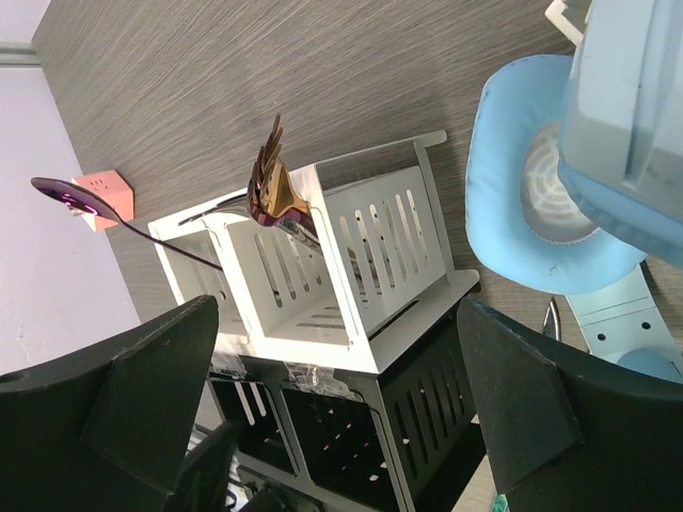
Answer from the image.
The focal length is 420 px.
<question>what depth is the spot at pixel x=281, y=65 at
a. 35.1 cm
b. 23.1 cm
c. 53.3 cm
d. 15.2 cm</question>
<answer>a</answer>
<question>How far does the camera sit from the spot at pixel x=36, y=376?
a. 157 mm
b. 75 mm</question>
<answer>b</answer>
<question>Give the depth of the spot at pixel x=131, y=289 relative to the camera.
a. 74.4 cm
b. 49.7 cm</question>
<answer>a</answer>
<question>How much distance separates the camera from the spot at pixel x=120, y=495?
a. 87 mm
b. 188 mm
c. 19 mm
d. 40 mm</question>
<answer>a</answer>
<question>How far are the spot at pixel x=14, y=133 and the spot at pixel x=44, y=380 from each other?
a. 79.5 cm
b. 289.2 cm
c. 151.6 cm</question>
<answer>a</answer>
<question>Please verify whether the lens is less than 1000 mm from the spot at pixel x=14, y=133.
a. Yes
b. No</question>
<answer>a</answer>
